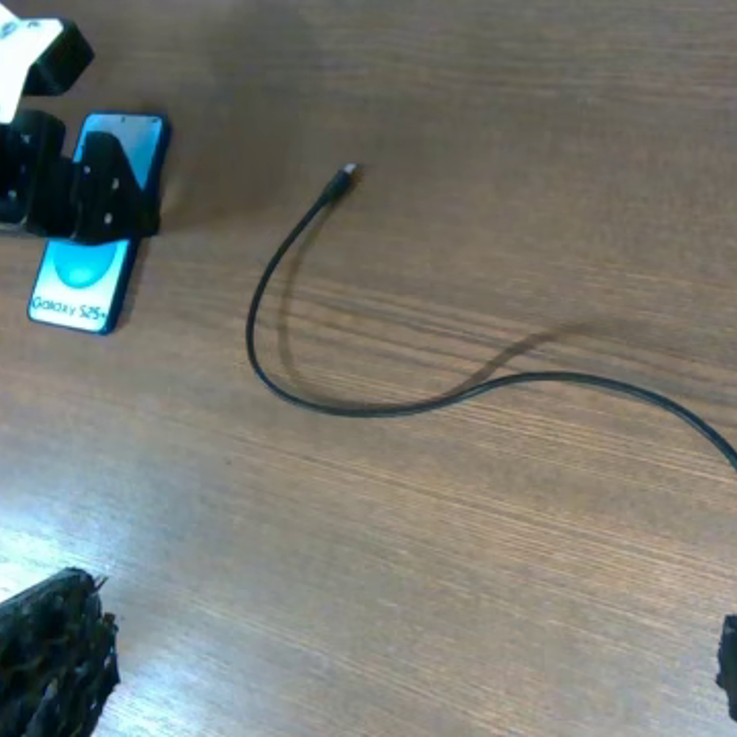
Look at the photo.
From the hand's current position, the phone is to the left.
